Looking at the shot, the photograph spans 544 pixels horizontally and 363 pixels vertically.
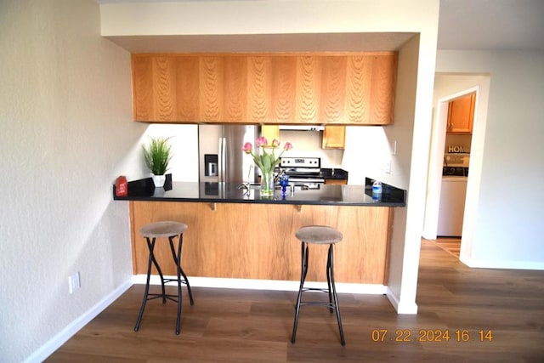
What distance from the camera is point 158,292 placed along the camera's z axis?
2.44m

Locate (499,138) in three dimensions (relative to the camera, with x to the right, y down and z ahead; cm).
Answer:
(253, -47, 294)

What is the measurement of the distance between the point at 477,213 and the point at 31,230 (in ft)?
13.2

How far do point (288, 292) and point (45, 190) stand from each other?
2.00 meters

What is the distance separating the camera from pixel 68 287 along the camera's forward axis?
5.91ft

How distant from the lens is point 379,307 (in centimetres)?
223

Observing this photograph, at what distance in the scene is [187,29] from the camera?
1.98m

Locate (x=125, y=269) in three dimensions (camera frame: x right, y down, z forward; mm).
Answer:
(-1354, 809, 2439)

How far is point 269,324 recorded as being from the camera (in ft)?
6.55

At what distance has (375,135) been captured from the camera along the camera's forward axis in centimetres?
284

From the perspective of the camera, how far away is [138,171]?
260 cm

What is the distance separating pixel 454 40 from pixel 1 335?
4052mm

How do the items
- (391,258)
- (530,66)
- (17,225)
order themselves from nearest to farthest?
(17,225), (391,258), (530,66)

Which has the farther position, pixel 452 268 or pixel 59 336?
pixel 452 268

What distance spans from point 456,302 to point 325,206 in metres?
1.45

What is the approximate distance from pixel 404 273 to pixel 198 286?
1822mm

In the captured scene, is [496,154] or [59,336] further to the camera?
[496,154]

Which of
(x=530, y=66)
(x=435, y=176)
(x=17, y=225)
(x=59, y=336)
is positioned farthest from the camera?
(x=435, y=176)

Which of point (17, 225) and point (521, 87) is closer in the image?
point (17, 225)

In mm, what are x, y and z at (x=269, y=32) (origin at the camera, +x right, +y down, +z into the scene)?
(-22, -1101, 1954)

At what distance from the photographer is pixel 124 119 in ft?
7.71

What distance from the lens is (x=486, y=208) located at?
3.01 meters

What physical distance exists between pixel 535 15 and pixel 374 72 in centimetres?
123
